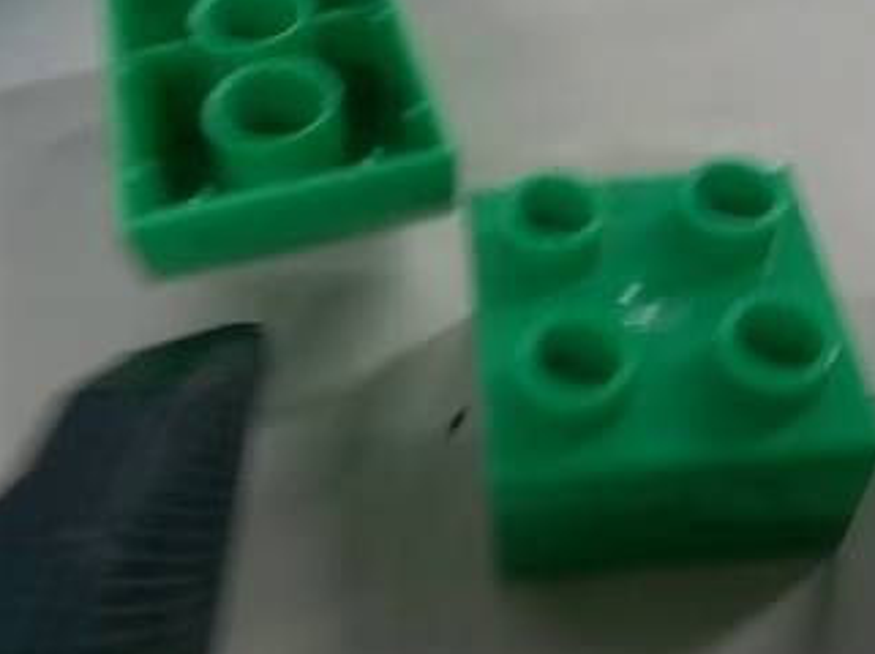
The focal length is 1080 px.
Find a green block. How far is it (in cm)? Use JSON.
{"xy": [682, 412], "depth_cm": 8.8}
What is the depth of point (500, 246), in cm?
9.7
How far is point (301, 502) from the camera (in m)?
0.10
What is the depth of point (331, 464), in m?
0.11
